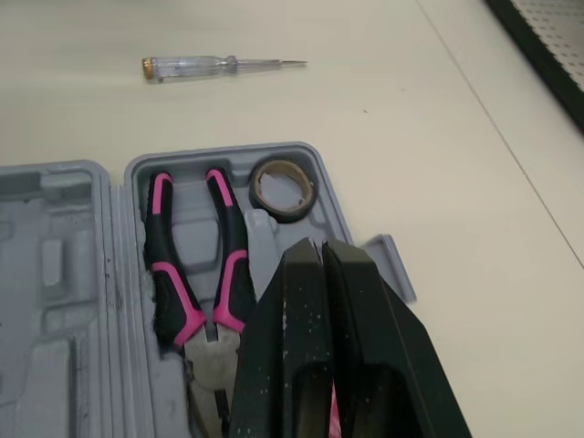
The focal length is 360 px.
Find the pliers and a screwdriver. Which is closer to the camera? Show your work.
Pliers: pixel (179, 317), depth ~ 16.4 cm
Screwdriver: pixel (159, 68), depth ~ 25.6 cm
Compare the depths: 16.4 < 25.6
Answer: pliers
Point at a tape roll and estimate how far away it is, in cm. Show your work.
Position in the image: (286, 214)
Edge pixels: (252, 171), (311, 207)
Apparent size = sqrt((311 - 252)**2 + (207 - 171)**2) = 69 px
Real size ~ 4.2 cm
Depth = focal length * real size / apparent size = 360 * 4.2 / 69 = 21.9 cm
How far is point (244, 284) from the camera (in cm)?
17.6
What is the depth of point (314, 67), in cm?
30.4
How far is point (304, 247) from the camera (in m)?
0.083
